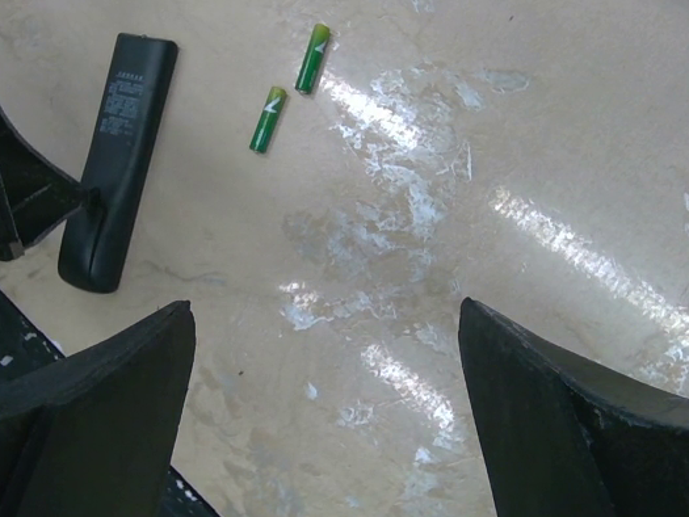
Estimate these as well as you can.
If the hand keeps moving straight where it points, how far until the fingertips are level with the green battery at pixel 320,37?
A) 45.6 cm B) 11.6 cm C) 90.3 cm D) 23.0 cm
D) 23.0 cm
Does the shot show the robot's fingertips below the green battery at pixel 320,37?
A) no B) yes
B) yes
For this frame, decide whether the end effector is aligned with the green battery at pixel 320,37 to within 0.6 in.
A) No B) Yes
A) No
